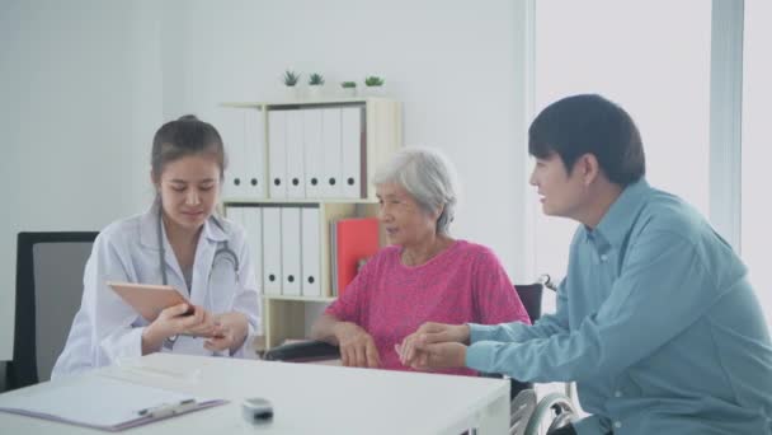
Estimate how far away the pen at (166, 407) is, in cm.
142.3
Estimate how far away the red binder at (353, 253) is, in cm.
396.7
